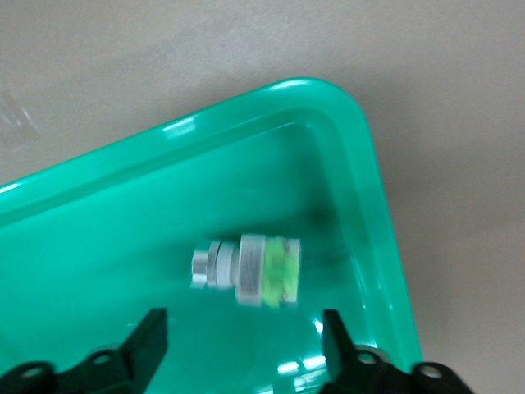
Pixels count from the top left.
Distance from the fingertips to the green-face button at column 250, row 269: 3 centimetres.
